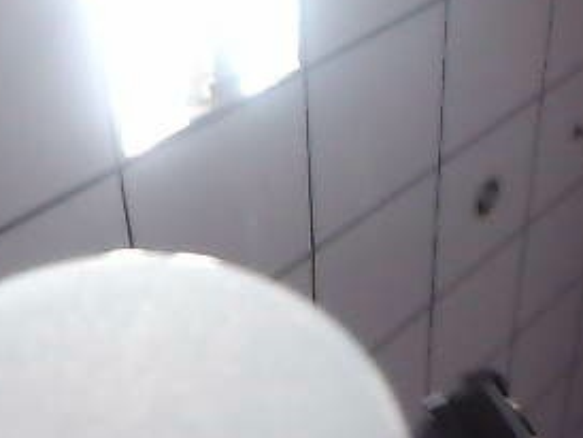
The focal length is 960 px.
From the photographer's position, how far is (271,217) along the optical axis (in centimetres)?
260.0

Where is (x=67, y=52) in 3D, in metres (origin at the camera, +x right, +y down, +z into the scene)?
(-0.444, -0.330, 1.878)

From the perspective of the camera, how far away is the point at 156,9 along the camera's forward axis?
200.9 centimetres

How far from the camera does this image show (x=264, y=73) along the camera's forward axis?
2.338 metres

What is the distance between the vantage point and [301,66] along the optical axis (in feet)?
8.006

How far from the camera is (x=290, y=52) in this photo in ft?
7.805

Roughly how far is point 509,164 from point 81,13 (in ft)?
6.547

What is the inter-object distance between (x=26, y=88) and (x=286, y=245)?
104.2 cm

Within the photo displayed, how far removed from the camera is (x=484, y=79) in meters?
3.118

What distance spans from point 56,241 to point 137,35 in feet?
1.556

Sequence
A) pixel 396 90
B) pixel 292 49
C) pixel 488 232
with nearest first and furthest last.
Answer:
pixel 292 49
pixel 396 90
pixel 488 232

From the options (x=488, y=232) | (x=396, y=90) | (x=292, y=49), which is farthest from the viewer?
(x=488, y=232)

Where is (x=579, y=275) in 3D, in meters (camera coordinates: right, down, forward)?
(1.232, 0.236, 4.240)

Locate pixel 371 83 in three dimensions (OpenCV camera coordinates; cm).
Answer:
(22.4, -37.9, 270.3)

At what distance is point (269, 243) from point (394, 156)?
532 millimetres

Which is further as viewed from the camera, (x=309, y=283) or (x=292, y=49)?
(x=309, y=283)

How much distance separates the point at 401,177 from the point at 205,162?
863mm

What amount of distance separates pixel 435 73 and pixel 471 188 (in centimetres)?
55.7

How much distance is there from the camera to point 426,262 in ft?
10.817

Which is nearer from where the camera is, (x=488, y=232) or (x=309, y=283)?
(x=309, y=283)

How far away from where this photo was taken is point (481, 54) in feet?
10.011

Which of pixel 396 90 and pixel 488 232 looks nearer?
pixel 396 90

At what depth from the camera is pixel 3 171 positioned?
1.879 meters
